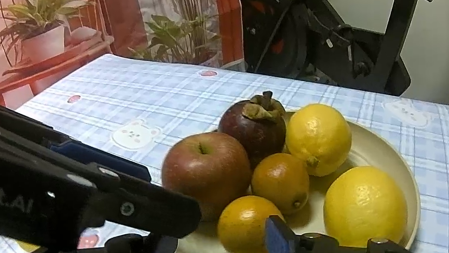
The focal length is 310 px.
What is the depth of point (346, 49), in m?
0.813
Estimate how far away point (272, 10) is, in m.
1.042
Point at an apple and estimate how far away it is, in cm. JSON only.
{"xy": [206, 166], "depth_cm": 19.6}
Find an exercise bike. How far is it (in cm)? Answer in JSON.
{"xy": [294, 34], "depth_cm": 103.6}
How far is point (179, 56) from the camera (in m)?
1.027
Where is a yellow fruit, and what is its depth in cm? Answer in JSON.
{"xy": [319, 137], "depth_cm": 21.2}
